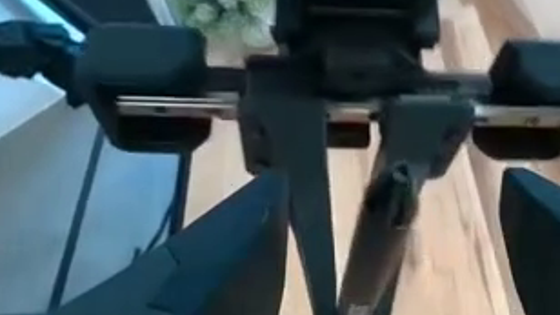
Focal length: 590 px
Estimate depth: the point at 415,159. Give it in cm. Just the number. 19.8
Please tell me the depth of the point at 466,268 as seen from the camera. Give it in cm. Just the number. 41.7
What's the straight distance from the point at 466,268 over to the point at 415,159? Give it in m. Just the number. 0.248
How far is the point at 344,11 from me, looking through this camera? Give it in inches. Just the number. 7.7
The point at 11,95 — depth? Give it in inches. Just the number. 133.7
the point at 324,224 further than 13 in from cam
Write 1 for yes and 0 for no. 0
